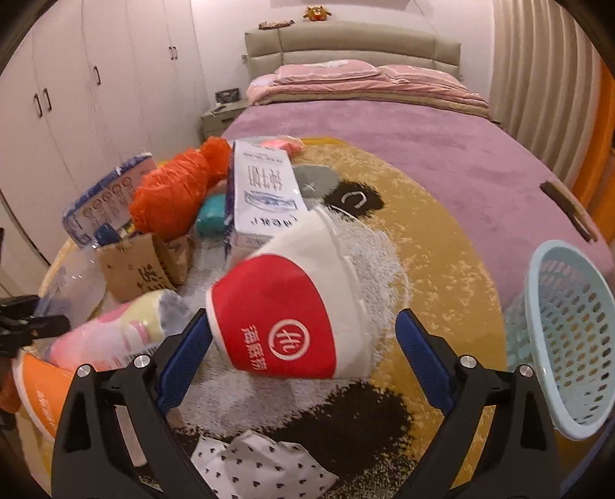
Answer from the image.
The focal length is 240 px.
* **less depth (pixel (301,168) vs pixel (305,49)):** pixel (301,168)
* **farther one between pixel (309,113) and pixel (462,154):** pixel (309,113)
* **depth reading for pixel (194,409):** 10.7 cm
